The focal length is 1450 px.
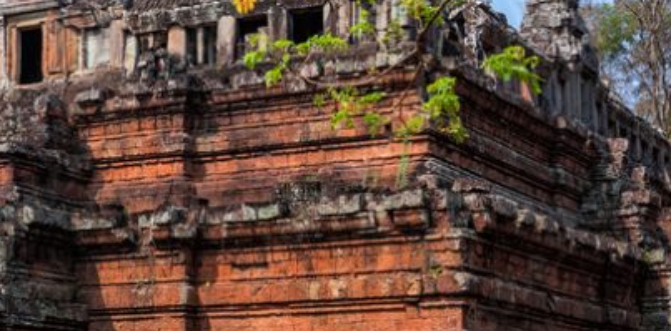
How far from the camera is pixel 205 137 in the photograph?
2073 cm

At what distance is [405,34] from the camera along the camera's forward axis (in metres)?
20.1

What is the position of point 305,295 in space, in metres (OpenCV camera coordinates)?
(-0.37, 1.61, 18.00)

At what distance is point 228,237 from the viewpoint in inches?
718

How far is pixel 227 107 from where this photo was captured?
20.7m

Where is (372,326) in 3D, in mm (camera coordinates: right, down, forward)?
(444, 1966, 17720)

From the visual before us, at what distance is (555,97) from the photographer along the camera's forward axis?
25.6 meters

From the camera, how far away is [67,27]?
22789 millimetres

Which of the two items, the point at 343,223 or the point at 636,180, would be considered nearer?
the point at 343,223

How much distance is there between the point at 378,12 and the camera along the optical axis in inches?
828

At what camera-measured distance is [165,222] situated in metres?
18.3

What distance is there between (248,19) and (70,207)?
4.02m

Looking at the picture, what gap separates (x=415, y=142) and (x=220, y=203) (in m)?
2.82

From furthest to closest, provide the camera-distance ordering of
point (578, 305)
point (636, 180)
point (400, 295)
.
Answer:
point (636, 180)
point (578, 305)
point (400, 295)

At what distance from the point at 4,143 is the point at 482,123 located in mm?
6986

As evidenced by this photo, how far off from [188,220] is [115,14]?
5.40 m

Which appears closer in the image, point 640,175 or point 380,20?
point 380,20

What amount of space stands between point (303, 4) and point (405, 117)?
7.60 ft

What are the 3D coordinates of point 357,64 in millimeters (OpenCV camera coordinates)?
(287, -1405, 20354)

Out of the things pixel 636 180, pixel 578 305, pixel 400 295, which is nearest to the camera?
pixel 400 295

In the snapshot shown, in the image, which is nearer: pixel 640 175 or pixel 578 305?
pixel 578 305

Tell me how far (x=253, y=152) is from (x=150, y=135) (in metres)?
1.56

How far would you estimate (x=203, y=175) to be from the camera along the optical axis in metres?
20.6
